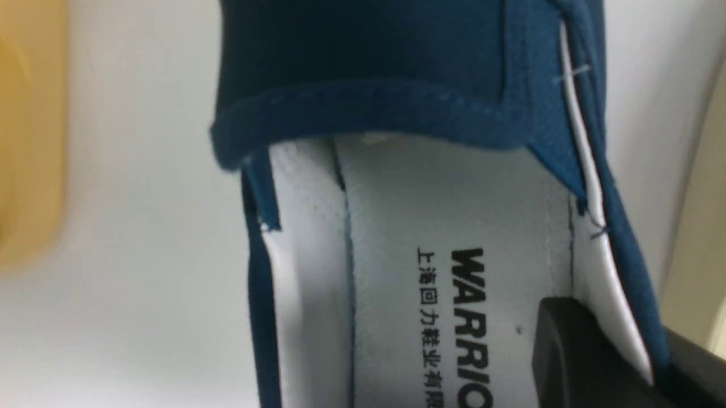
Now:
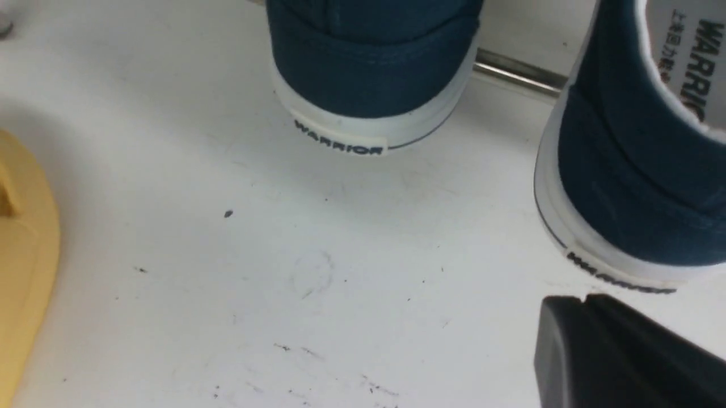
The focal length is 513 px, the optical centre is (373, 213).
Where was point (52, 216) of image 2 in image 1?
out of view
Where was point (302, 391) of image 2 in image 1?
out of view
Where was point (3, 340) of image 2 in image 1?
out of view
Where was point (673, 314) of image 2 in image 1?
out of view
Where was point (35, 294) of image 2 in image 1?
out of view
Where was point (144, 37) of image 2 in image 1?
out of view
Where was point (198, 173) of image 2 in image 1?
out of view
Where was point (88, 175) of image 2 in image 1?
out of view
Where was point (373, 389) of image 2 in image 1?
out of view
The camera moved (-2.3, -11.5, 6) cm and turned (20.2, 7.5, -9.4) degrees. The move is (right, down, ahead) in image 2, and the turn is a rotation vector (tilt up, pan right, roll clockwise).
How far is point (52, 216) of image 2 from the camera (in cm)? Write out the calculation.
In image 1: out of view, so can't triangulate
Depth ~ 24.8 cm
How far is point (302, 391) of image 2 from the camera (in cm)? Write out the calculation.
In image 1: out of view, so can't triangulate
Depth ~ 22.9 cm
